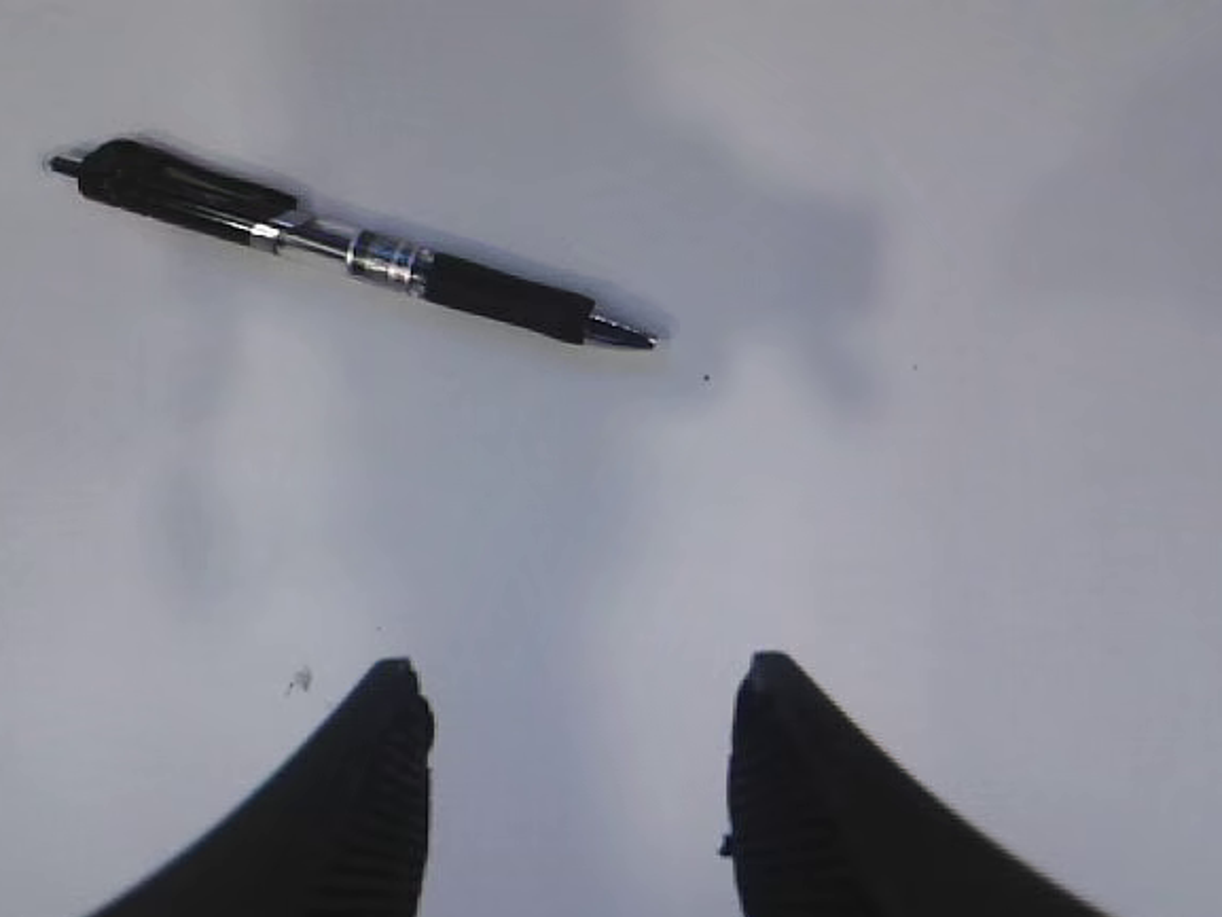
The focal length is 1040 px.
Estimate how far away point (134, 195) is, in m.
0.243
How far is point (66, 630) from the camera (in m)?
0.272
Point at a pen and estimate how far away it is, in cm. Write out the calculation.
Pixel: (128, 174)
Edge pixels: (65, 154), (654, 335)
Apparent size = √((654 - 65)² + (335 - 154)²) = 616 px
True size ≈ 14.8 cm
Depth = focal length × true size / apparent size = 1040 × 14.8 / 616 = 25.0 cm
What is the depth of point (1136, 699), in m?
0.244
